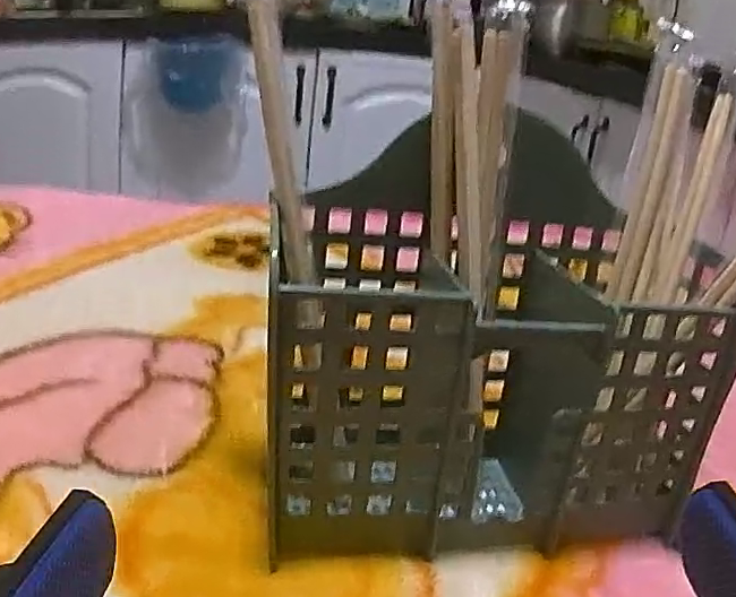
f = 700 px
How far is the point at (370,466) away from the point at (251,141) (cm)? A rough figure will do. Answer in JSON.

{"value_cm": 130}

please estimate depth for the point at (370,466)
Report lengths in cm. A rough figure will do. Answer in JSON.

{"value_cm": 24}

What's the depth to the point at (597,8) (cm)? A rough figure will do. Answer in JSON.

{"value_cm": 146}

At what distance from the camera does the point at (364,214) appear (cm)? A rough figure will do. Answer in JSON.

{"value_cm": 27}

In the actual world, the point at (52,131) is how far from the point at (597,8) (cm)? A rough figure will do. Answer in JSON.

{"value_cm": 125}

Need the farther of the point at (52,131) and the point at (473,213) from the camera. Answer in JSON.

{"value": "point at (52,131)"}

